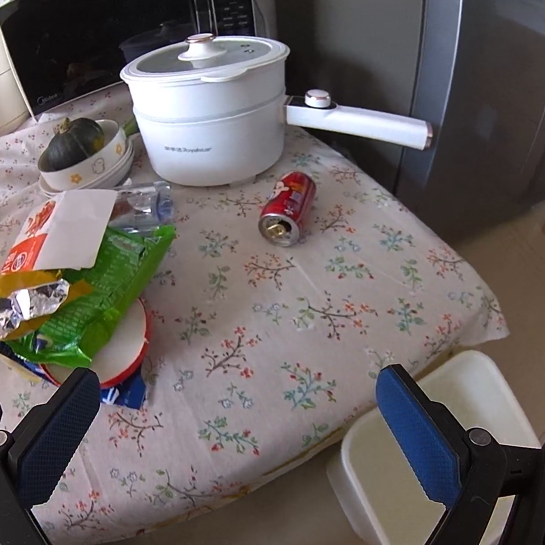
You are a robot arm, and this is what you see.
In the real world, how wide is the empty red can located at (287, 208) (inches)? 1.8 inches
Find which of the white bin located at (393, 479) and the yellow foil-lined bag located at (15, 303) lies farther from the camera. the white bin
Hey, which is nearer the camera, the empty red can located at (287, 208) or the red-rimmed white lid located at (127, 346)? the red-rimmed white lid
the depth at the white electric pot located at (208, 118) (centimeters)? 34.5 centimeters
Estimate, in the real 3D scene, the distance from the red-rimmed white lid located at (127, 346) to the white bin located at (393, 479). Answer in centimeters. 37.6 centimeters
